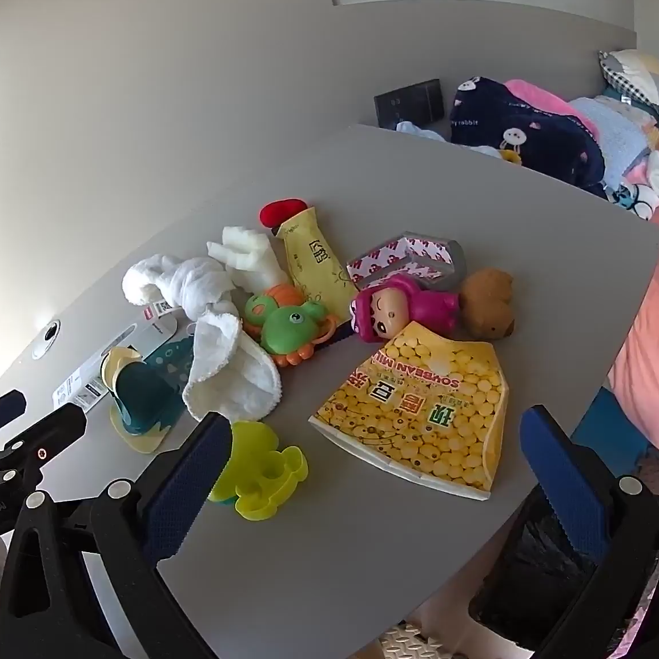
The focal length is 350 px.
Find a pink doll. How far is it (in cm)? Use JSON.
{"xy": [398, 310], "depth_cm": 20.4}
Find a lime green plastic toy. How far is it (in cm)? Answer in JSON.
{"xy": [261, 467], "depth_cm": 16.4}
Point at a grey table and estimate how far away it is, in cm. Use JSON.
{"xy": [518, 250], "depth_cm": 26.6}
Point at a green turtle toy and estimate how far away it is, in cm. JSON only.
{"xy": [284, 325], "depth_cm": 21.4}
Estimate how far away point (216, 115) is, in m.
0.375
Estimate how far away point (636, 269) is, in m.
0.234
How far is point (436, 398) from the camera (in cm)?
18.3
